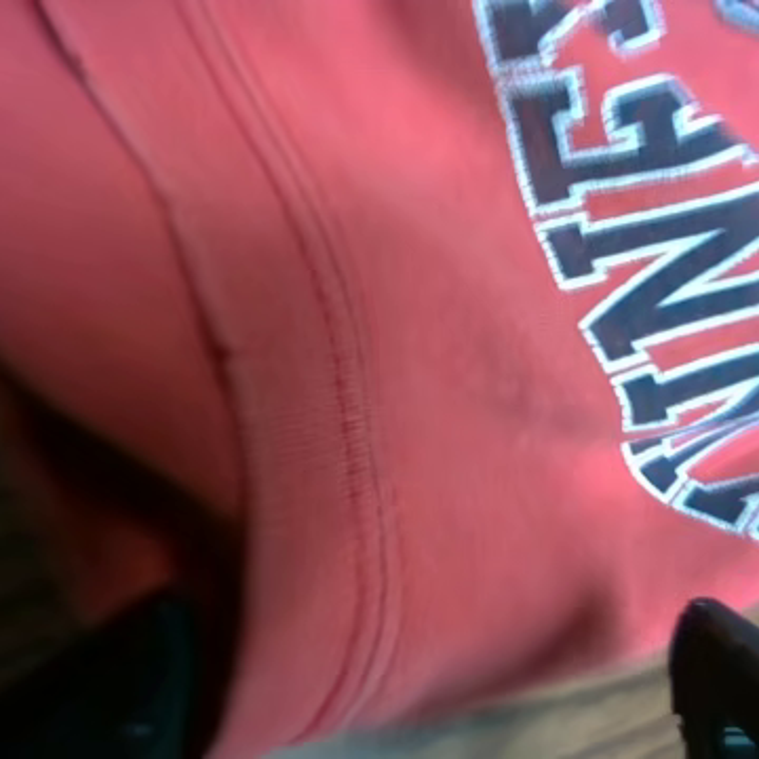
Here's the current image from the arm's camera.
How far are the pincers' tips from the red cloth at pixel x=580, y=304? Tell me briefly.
About 2.0 inches straight-line.

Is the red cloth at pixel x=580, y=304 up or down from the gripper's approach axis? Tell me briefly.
It's up.

